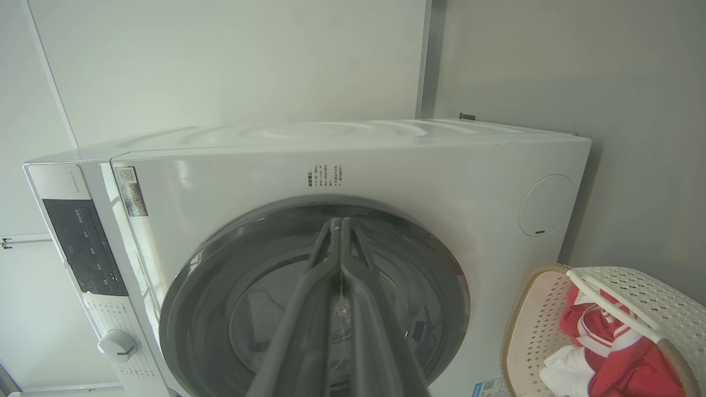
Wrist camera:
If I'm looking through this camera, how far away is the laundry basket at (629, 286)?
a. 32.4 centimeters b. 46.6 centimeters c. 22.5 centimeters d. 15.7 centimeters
a.

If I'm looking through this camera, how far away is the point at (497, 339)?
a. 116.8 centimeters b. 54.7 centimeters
b.

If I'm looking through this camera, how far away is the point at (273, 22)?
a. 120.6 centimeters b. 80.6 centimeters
b.

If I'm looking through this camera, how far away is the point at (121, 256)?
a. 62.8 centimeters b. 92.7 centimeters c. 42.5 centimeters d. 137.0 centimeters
c.

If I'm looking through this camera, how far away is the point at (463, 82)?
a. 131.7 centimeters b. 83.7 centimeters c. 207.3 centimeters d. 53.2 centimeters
b.

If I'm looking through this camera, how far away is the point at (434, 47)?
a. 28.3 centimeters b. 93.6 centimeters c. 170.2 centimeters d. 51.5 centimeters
b.

